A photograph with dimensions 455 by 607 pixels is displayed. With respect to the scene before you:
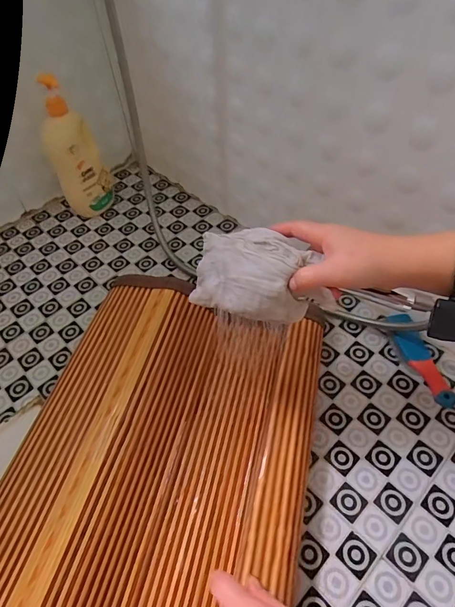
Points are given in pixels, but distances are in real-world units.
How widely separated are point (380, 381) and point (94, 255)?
58.1 centimetres

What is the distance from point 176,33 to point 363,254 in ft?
1.748

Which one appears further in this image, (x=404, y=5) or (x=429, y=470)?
(x=429, y=470)

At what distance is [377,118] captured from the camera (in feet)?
1.470

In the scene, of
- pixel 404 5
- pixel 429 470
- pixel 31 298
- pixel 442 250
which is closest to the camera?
pixel 442 250

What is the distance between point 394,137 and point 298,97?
0.152 metres

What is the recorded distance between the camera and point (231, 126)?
0.635 metres

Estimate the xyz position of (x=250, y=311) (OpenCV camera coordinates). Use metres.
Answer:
(0.023, 0.008, 0.387)

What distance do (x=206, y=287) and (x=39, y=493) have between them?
0.312m

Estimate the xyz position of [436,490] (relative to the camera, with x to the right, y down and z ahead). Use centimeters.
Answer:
(25.6, 22.9, 46.7)

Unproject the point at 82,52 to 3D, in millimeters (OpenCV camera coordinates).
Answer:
(-317, -547, 832)

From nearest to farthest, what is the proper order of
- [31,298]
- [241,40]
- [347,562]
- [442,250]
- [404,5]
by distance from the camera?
1. [442,250]
2. [404,5]
3. [347,562]
4. [241,40]
5. [31,298]

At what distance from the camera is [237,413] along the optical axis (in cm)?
53.1

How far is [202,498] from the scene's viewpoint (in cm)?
47.6

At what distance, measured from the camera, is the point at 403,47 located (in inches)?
15.19

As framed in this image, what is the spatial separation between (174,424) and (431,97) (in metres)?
0.480

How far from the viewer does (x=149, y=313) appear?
58.5 cm

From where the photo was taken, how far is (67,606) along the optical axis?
15.03 inches

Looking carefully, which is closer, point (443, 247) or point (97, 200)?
point (443, 247)

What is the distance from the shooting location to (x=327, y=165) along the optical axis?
1.795 feet

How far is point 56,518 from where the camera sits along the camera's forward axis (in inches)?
16.53

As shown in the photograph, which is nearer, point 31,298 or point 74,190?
point 31,298

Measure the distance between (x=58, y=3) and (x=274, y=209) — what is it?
1.984 ft
